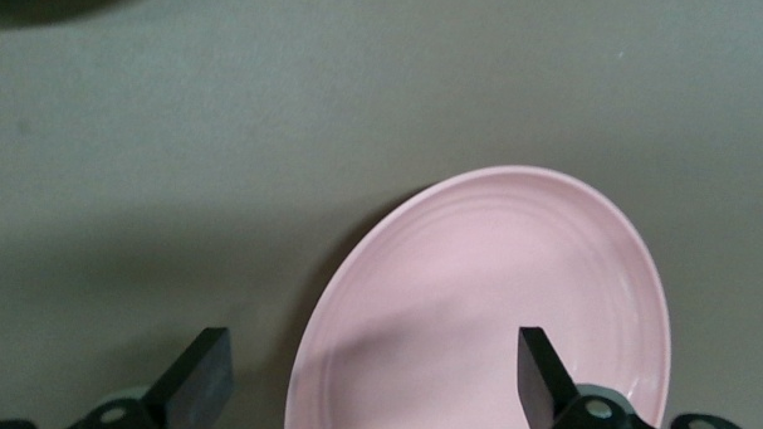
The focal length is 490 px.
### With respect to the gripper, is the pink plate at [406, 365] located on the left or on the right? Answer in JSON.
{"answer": "right"}

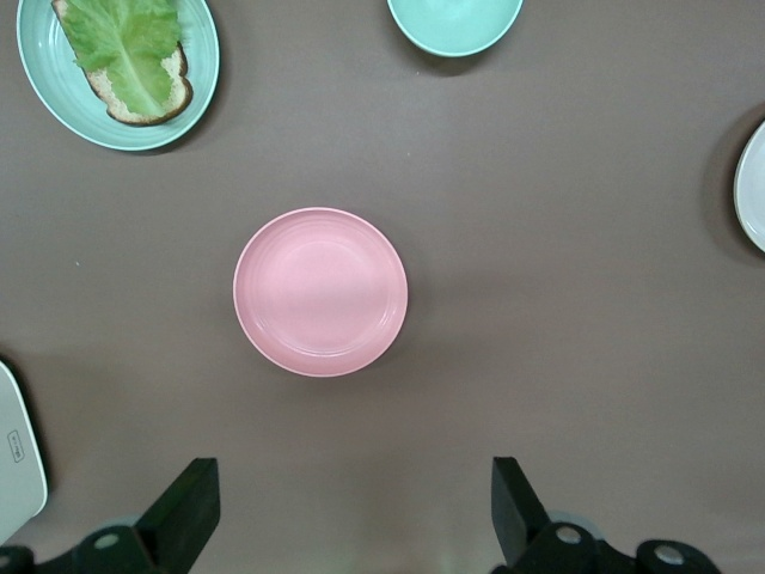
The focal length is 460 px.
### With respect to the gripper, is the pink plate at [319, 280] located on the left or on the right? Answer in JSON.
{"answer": "left"}

